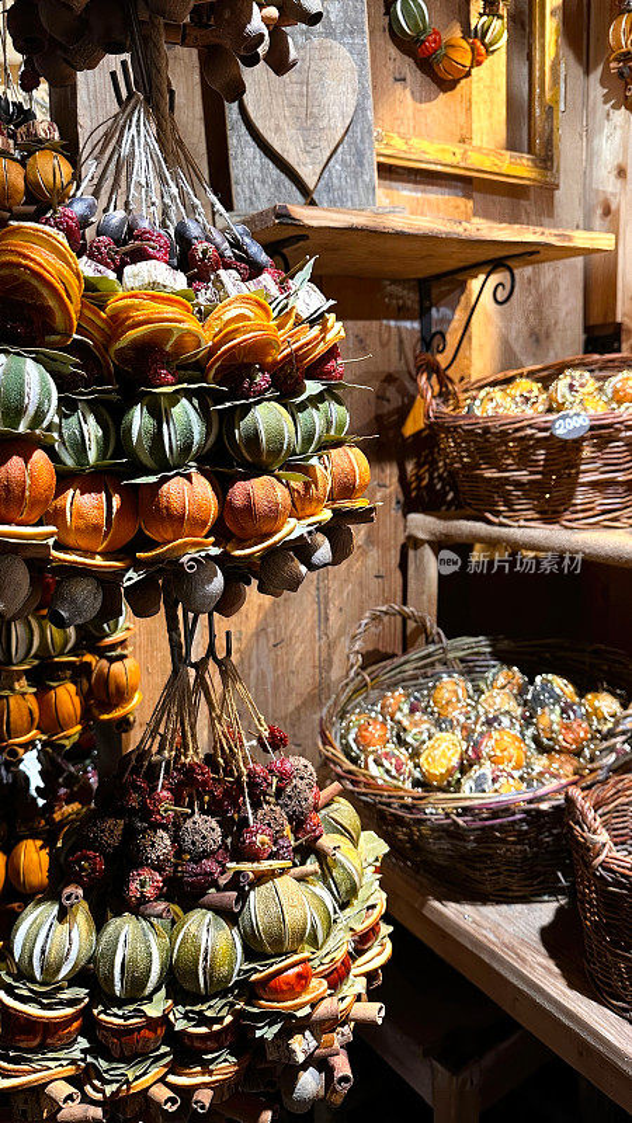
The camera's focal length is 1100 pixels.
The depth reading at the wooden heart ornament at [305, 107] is 4 ft.
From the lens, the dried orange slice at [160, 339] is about 2 ft away.
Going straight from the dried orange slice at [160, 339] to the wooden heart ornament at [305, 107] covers 2 ft.
